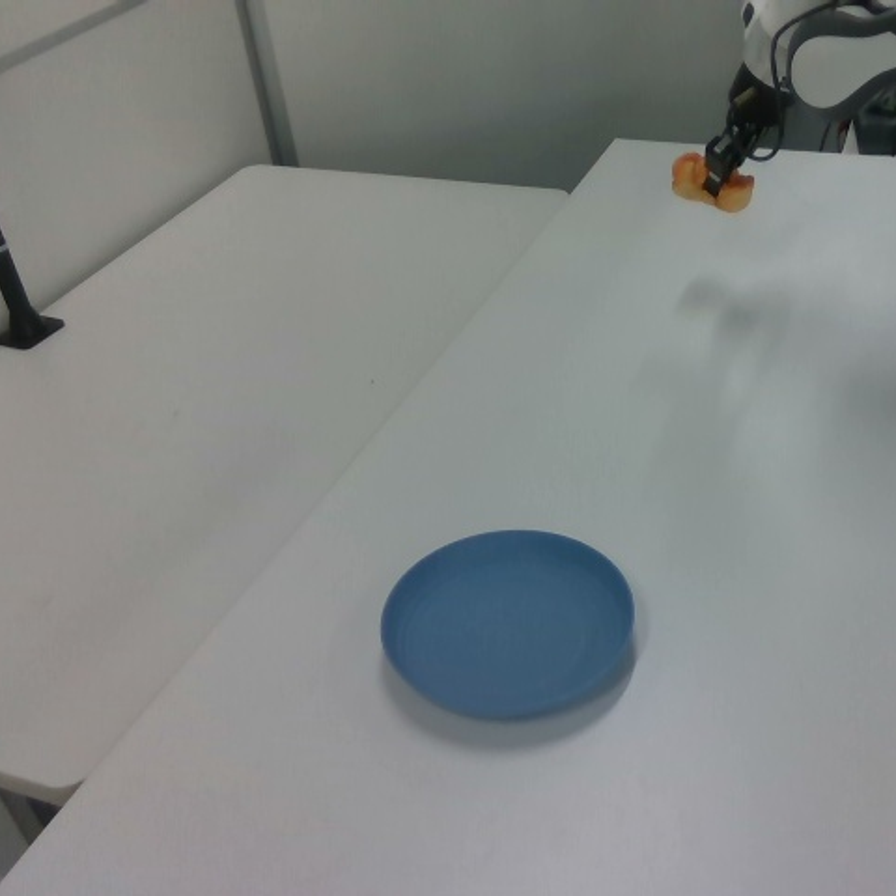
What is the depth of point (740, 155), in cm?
134.6
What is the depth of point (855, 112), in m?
1.110
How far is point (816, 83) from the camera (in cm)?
109.9
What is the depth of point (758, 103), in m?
1.271
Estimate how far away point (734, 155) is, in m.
1.351
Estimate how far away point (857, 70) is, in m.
1.074
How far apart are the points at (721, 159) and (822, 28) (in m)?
0.245
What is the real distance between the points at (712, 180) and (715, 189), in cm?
1.7
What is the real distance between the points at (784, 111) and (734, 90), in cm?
6.2
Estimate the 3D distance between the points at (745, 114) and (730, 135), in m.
0.030
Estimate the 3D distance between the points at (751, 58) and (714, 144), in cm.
10.5
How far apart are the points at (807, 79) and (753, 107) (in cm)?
17.7
